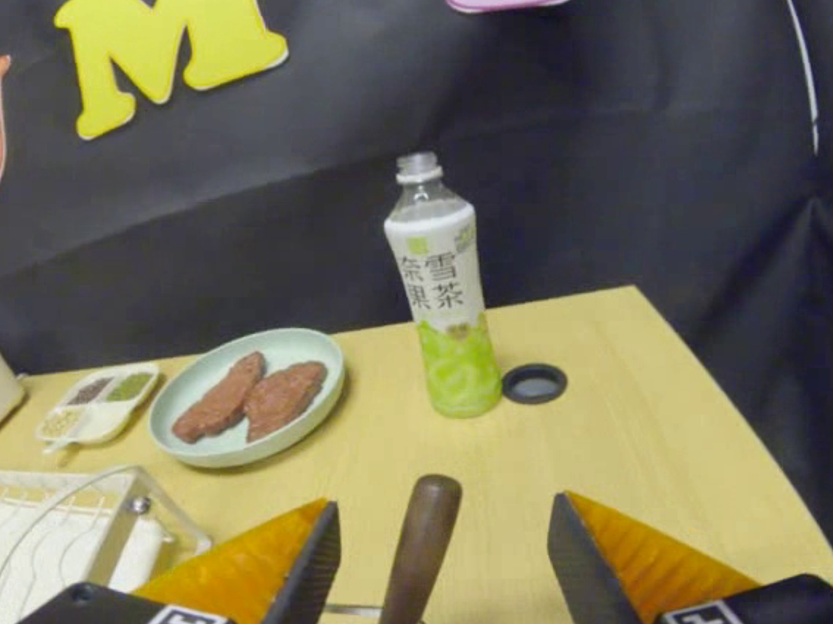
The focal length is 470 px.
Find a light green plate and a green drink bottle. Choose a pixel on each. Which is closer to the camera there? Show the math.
Light green plate: at (291, 343), depth ≈ 50.4 cm
Green drink bottle: at (434, 218), depth ≈ 28.4 cm
Depths: 28.4 < 50.4
Closer to the camera: green drink bottle
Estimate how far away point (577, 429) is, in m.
0.334
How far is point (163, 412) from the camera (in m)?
0.398
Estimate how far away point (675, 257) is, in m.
0.603
